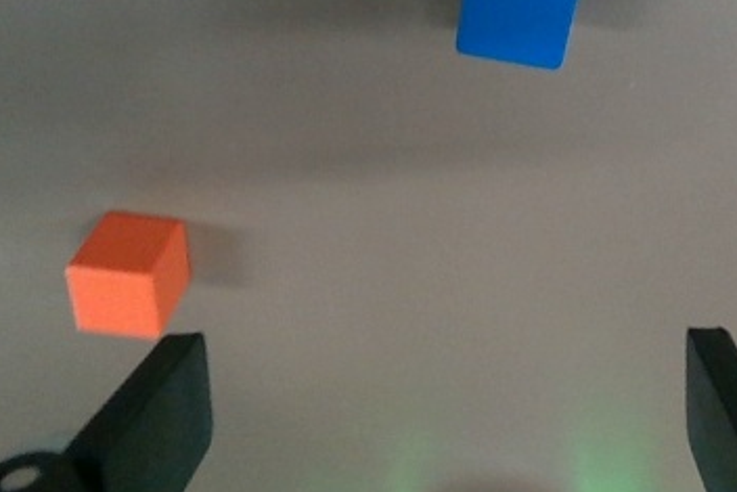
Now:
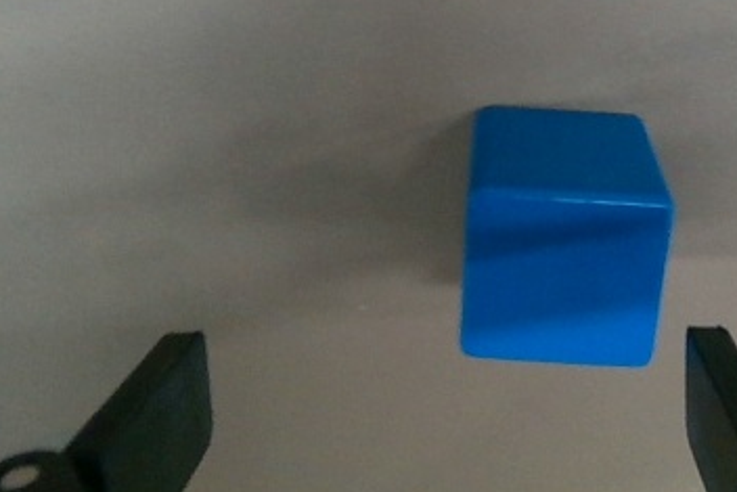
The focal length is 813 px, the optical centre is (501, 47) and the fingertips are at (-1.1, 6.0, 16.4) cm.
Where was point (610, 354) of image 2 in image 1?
[539, 60]
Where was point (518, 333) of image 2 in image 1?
[490, 41]
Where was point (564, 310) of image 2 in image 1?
[516, 31]
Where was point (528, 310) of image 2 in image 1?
[496, 28]
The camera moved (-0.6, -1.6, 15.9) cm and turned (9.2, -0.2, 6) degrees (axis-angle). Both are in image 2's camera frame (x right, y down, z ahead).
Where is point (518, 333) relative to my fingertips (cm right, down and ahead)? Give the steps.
Match in image 1: (490, 41)
Lens distortion: small
Corrected for the turn = (490, 41) rotated by (-9.2, 0.2, -6) degrees = (499, 173)
Parallax in y = 173 − 333 = -160 px
Pixels from centre = 173 − 47 = 126 px
Depth = (focal length × move down − pixels from centre × move ahead) ÷ parallax = (813 × (-1.6) − 126 × 15.9) ÷ (-160) = (-1300.8 − 2003.4) ÷ (-160) = -3304.2 ÷ (-160) = 20.7 cm
Right of the camera = (x − centre x) × depth ÷ focal length = (518 − 501) × 20.7 ÷ 813 = 0.4 cm
Down from the camera = (y − centre y) × depth ÷ focal length = (333 − 47) × 20.7 ÷ 813 = 7.3 cm
Offset = (right, down, depth) − fingertips = (0.4, 7.3, 20.7) − (-1.1, 6.0, 16.4) = (1.5, 1.3, 4.3) cm
Is that point where the fingertips would close? no
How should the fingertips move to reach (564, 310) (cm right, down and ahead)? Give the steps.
Match in image 1: (516, 31)
Lens distortion: small
Corrected for the turn = (516, 31) rotated by (-9.2, 0.2, -6) degrees = (524, 160)
Parallax in y = 160 − 310 = -150 px
Pixels from centre = 160 − 47 = 113 px
Depth = (focal length × move down − pixels from centre × move ahead) ÷ parallax = (813 × (-1.6) − 113 × 15.9) ÷ (-150) = (-1300.8 − 1796.7) ÷ (-150) = -3097.5 ÷ (-150) = 20.6 cm
Right of the camera = (x − centre x) × depth ÷ focal length = (564 − 501) × 20.6 ÷ 813 = 1.6 cm
Down from the camera = (y − centre y) × depth ÷ focal length = (310 − 47) × 20.6 ÷ 813 = 6.7 cm
Offset = (right, down, depth) − fingertips = (1.6, 6.7, 20.6) − (-1.1, 6.0, 16.4) = (2.7, 0.7, 4.2) cm
Is that point where the fingertips would close? no
